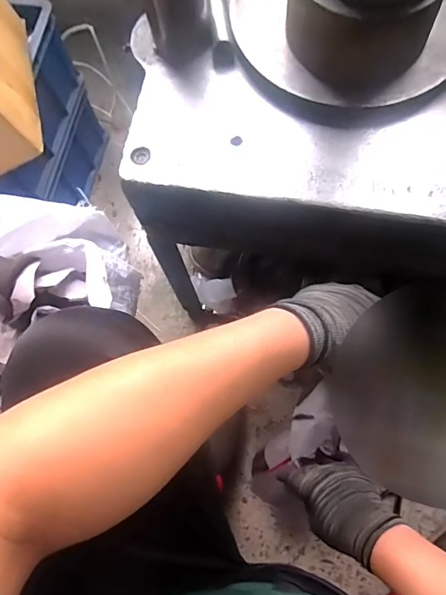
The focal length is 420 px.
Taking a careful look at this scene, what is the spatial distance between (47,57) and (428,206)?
0.720 m

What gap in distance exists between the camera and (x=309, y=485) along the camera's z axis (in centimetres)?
48.9

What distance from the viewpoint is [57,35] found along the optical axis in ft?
2.727

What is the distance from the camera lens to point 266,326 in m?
0.329

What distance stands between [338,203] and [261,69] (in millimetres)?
172

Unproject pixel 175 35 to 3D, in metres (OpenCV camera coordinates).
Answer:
(-0.049, -0.276, 0.488)

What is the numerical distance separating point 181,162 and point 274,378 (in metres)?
0.258

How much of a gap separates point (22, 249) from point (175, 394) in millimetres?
384

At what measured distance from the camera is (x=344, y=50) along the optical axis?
0.427 meters

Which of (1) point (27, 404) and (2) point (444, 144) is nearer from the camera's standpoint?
(1) point (27, 404)

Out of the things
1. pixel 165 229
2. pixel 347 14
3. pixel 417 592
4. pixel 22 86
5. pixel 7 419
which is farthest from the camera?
pixel 22 86

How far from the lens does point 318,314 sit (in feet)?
1.138

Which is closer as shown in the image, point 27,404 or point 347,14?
point 27,404

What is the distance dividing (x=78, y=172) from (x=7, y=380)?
2.164ft

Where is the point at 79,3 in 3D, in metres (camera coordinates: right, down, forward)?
(-0.344, -0.705, 1.134)

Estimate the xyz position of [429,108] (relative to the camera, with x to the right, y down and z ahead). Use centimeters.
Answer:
(21.9, -19.6, 45.7)

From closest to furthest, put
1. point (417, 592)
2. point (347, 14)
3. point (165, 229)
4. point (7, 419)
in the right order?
point (7, 419) < point (417, 592) < point (347, 14) < point (165, 229)

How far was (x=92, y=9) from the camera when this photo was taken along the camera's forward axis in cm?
115.1

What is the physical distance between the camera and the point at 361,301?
38.3 centimetres

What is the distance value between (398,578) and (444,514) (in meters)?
0.415

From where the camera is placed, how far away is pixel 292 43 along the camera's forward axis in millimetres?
466

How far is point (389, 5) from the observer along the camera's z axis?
38.9 cm

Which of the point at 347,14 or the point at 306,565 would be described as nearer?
the point at 347,14
